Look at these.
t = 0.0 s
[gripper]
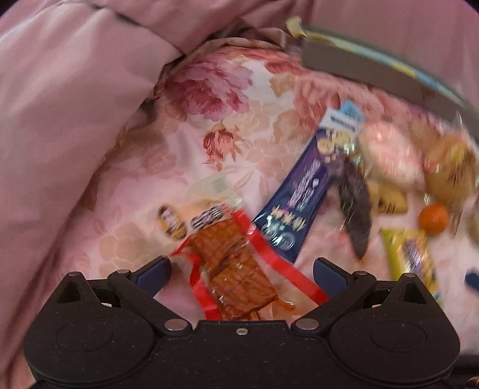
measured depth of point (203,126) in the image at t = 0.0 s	23.2 centimetres
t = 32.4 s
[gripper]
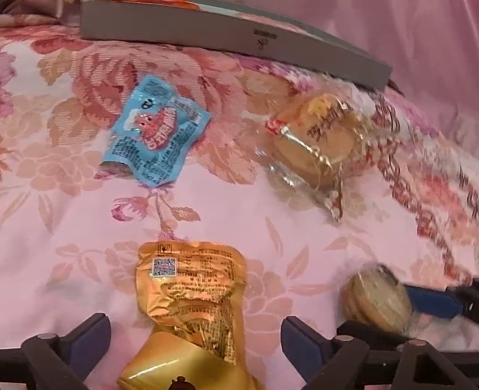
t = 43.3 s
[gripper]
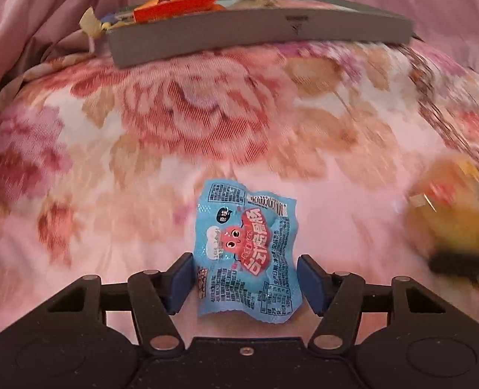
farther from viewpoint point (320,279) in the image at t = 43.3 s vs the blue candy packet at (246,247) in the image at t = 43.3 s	the blue candy packet at (246,247) in the image at t = 43.3 s
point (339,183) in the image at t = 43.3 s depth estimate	19.6 centimetres
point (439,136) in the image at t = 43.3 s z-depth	24.2 centimetres
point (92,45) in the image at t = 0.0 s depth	11.9 centimetres
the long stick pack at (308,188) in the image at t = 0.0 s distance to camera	17.4 centimetres
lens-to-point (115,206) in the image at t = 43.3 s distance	17.8 centimetres
